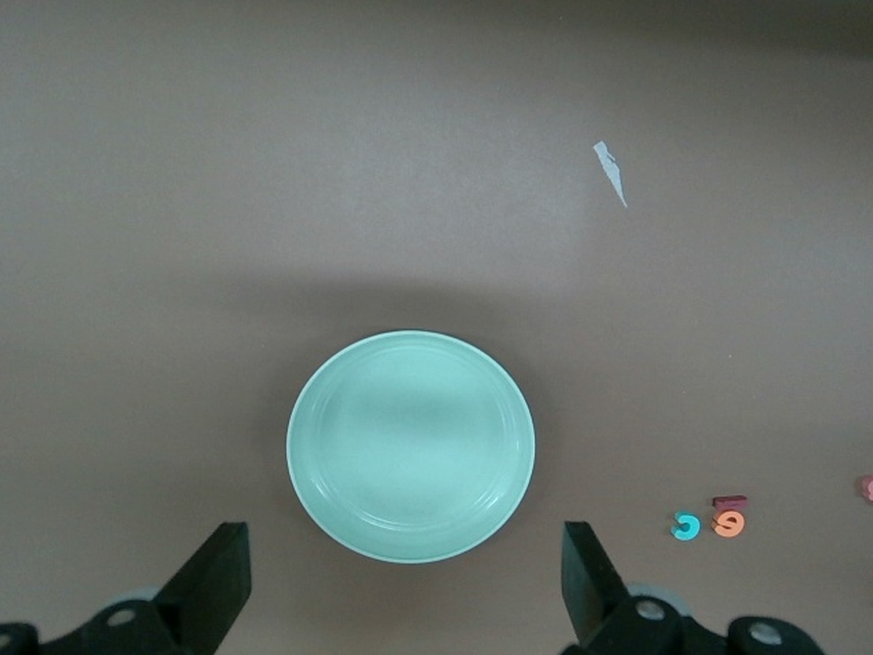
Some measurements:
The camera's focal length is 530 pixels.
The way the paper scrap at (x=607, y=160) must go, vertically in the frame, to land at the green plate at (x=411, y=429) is down.
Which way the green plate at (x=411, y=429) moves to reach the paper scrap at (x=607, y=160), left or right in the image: right.
